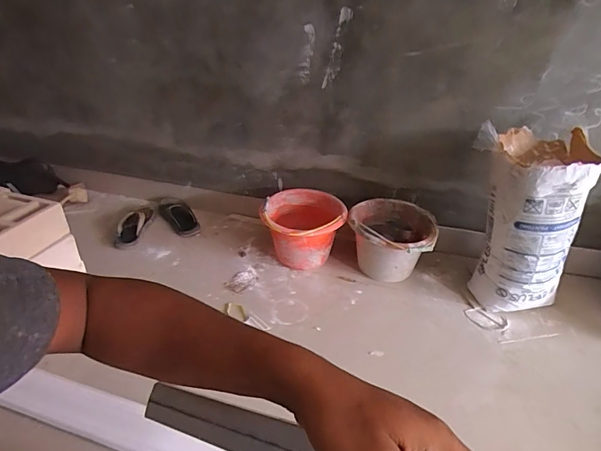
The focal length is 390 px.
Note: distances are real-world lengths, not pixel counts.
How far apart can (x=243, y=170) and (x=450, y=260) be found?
0.873 m

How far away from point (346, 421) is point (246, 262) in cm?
122.3

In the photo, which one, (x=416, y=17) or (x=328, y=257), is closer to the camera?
(x=416, y=17)

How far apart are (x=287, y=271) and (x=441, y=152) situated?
2.167 feet

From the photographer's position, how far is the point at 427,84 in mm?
1240

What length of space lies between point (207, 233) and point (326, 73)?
2.591 ft

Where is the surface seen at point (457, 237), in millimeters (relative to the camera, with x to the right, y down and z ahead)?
(585, 43, 1439)

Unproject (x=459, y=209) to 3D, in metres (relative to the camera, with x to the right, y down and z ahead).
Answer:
(0.562, -0.055, 1.364)

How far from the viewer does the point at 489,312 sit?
1.200 metres

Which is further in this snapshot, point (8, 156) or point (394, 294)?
point (8, 156)

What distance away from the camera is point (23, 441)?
2.777ft

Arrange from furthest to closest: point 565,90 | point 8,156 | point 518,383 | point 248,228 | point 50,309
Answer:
point 8,156 → point 248,228 → point 565,90 → point 518,383 → point 50,309

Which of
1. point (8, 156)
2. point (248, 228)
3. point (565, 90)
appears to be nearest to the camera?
point (565, 90)

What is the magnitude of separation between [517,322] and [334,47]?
40.59 inches

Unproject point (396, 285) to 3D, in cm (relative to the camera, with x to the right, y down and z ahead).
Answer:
(32.1, 20.3, 129.8)

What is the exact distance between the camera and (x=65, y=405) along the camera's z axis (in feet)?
2.888

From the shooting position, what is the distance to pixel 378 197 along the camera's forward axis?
142.8 cm

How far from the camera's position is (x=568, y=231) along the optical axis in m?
1.061

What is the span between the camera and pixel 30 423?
0.868 metres

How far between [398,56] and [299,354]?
118.6 centimetres

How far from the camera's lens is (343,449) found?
0.225 meters

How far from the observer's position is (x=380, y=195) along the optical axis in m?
1.440

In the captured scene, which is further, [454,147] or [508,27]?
[454,147]
